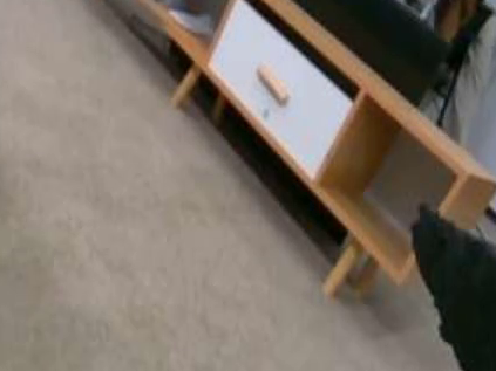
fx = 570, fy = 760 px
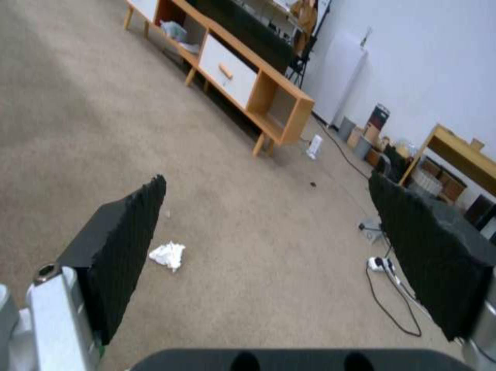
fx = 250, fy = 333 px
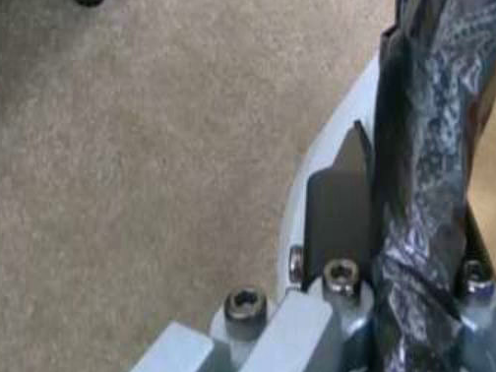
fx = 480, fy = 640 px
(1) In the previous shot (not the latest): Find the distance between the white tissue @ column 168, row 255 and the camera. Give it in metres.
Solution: The depth is 0.72 m.
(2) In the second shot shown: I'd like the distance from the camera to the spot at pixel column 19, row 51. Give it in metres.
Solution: 1.09 m from the camera.
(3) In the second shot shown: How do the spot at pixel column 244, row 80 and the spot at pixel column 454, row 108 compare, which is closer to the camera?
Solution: The spot at pixel column 244, row 80, it seems.
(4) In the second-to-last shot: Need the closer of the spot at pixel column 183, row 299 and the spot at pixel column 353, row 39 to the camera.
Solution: The spot at pixel column 183, row 299 is nearer the lens.
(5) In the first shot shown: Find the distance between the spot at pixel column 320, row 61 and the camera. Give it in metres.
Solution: Maybe 1.64 m.
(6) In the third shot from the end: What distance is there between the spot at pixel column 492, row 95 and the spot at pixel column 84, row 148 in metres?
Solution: Roughly 3.42 m.
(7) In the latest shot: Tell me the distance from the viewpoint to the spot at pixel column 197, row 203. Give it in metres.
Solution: About 0.43 m from the camera.
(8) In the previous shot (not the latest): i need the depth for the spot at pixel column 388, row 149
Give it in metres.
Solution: The camera is 3.22 m from the spot at pixel column 388, row 149.
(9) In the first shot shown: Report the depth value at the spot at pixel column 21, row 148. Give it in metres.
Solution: Approximately 1.14 m.
